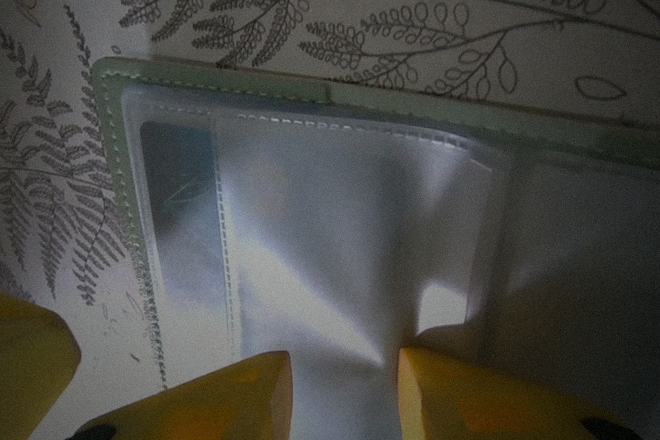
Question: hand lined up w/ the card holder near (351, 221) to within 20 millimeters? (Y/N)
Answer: N

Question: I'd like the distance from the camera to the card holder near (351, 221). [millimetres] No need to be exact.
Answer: 88

